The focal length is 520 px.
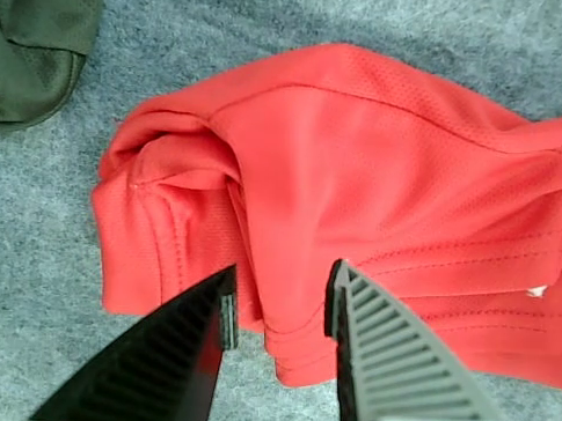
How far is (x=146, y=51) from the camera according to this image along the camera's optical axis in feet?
0.540

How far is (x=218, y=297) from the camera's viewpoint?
11.2 cm

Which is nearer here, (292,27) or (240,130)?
(240,130)

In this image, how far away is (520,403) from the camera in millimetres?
240

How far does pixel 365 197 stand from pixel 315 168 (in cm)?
2.1

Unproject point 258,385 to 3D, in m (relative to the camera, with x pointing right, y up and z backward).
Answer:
(-0.010, -0.078, -0.233)

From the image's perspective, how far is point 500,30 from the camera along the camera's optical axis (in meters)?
0.164

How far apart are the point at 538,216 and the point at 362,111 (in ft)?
0.231

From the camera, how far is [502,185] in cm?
16.0

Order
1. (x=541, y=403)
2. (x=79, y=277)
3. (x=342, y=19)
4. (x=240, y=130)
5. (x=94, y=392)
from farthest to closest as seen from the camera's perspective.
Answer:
(x=541, y=403) → (x=79, y=277) → (x=342, y=19) → (x=240, y=130) → (x=94, y=392)

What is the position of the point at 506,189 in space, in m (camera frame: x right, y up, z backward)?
(0.068, 0.006, -0.160)

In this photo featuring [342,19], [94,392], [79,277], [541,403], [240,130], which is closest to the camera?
[94,392]

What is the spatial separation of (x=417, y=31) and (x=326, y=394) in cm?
15.7

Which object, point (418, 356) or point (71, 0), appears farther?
point (71, 0)

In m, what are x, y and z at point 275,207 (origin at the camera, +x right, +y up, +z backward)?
(-0.002, 0.001, -0.143)

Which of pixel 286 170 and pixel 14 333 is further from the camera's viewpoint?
pixel 14 333

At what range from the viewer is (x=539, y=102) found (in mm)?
175

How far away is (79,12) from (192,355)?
0.109 metres

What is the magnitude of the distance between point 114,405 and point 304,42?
122mm

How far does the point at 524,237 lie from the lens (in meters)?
0.170

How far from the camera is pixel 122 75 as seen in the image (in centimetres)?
16.8

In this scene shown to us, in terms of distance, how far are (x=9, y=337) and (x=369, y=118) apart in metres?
0.176

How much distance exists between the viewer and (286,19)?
161 millimetres
